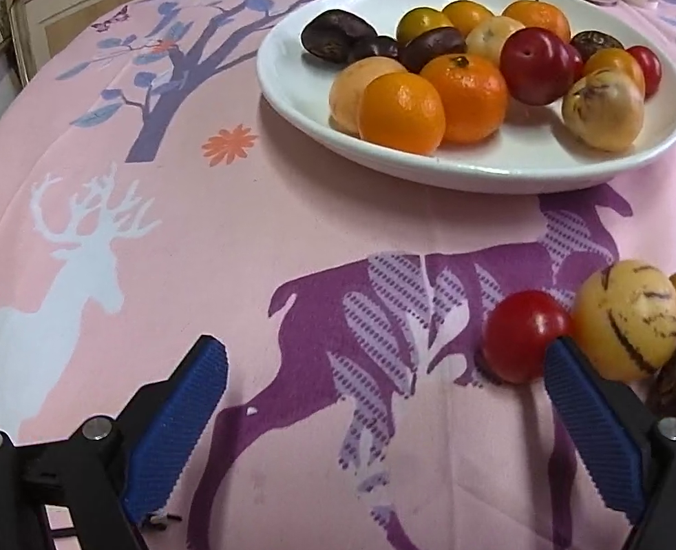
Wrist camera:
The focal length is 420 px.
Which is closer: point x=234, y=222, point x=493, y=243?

point x=493, y=243

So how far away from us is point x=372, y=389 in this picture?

14 centimeters

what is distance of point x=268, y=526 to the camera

12 centimeters

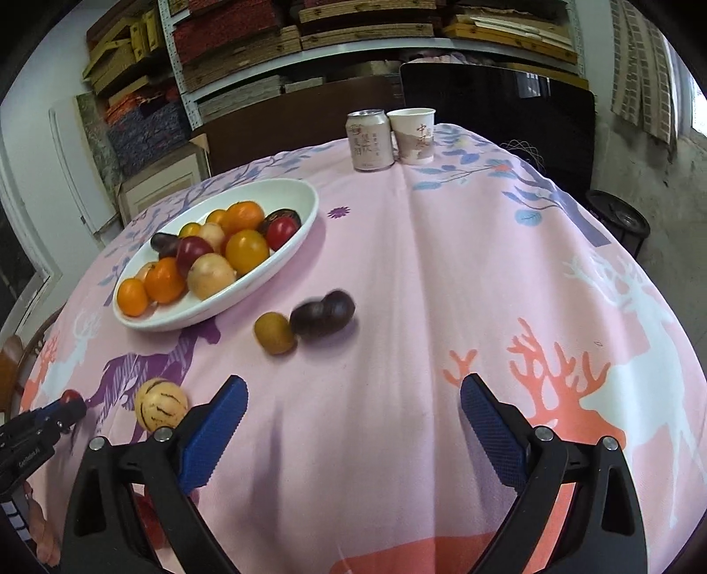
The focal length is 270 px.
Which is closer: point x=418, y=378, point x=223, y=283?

point x=418, y=378

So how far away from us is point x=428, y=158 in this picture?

37 centimeters

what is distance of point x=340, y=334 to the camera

18 centimeters

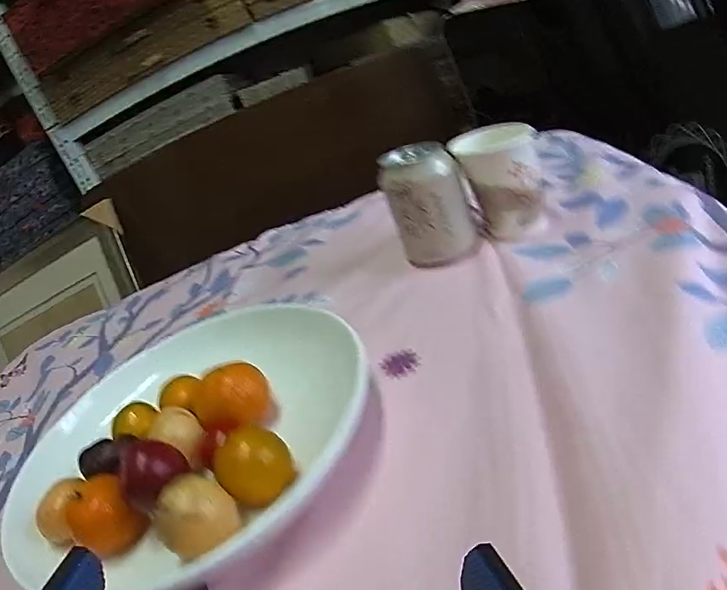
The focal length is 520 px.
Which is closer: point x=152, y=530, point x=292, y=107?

point x=152, y=530

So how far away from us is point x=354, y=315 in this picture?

40 centimeters

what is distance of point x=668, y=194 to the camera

37 centimeters

